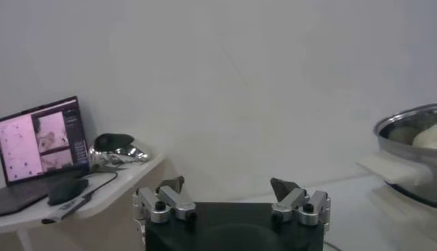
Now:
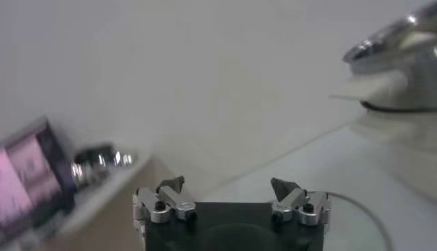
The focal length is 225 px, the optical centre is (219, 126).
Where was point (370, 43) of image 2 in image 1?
[400, 116]
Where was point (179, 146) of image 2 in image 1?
[193, 154]
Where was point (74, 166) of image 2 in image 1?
[91, 148]
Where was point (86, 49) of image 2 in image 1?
[131, 44]
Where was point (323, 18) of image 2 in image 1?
[359, 73]
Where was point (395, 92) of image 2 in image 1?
[418, 182]
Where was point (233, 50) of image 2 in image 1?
[267, 80]
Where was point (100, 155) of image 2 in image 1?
[118, 143]
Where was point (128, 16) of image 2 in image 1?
[179, 24]
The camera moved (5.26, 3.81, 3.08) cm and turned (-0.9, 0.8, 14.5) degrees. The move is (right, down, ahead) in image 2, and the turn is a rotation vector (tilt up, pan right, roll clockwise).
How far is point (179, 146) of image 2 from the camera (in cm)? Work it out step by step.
Match in image 1: (193, 154)
Lens distortion: small
With the camera's turn undone = (193, 154) rotated by (0.9, -0.8, -14.5) degrees = (197, 156)
Parallax in x = 197 − 179 = 18 px
Pixels from centre = 197 − 219 = -22 px
Depth = (focal length × move right − pixels from centre × move ahead) / parallax = (225 × 5.26 − (-22) × 3.08) / 18 = (1183.5 − (-67.76)) / 18 = 1251.26 / 18 = 69.5 cm
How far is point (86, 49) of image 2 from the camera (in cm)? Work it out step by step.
Match in image 1: (131, 44)
Lens distortion: small
With the camera's turn undone = (131, 44) rotated by (0.9, -0.8, -14.5) degrees = (109, 65)
Parallax in x = 109 − 86 = 23 px
Pixels from centre = 109 − 219 = -110 px
Depth = (focal length × move right − pixels from centre × move ahead) / parallax = (225 × 5.26 − (-110) × 3.08) / 23 = (1183.5 − (-338.8)) / 23 = 1522.3 / 23 = 66.2 cm
